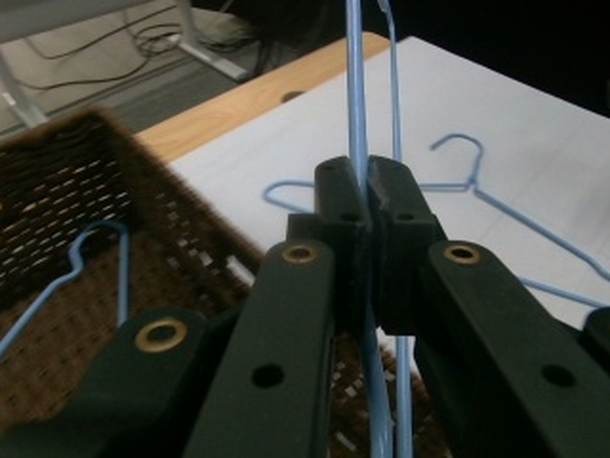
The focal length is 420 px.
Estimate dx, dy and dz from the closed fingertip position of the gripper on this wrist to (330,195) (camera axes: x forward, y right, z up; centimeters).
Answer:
(-0.8, -0.5, 0.3)

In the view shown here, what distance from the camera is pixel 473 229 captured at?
1.304ft

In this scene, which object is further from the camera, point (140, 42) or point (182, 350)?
point (140, 42)

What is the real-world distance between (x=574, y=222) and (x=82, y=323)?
45.9cm

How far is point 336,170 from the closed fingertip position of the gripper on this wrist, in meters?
0.013

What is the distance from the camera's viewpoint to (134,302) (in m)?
0.338

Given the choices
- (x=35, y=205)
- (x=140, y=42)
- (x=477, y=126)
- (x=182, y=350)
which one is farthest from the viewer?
(x=140, y=42)

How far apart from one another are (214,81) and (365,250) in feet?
6.294

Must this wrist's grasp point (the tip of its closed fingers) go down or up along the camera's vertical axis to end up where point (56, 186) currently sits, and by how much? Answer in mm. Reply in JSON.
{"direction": "up", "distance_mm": 28}

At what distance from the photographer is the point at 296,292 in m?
0.070

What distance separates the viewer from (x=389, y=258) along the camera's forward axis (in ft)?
0.281

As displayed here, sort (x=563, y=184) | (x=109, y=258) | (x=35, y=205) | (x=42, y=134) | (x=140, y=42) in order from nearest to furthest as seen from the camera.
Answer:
(x=42, y=134) → (x=35, y=205) → (x=109, y=258) → (x=563, y=184) → (x=140, y=42)

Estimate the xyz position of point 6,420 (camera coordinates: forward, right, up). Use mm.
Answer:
(279, -193, -125)

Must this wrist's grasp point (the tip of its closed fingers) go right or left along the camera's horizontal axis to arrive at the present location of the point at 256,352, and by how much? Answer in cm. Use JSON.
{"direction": "left", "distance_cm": 1.8}

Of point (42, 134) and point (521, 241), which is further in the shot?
point (521, 241)

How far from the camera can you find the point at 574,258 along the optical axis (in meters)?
0.374

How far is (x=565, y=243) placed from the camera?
0.384 m

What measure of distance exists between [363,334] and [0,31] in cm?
181.8

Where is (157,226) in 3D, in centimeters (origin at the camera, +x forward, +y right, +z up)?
(35.1, -12.2, 0.2)

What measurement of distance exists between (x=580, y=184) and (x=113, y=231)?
1.597ft

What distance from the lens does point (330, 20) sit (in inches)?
65.14

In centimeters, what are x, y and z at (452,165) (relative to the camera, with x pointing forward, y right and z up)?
(46.2, 16.9, 7.3)

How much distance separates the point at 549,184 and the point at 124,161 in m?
0.427

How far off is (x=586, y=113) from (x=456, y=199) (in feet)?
0.895

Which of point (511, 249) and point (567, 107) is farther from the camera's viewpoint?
point (567, 107)

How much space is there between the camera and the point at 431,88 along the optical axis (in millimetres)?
569

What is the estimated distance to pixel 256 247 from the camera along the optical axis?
0.793 ft
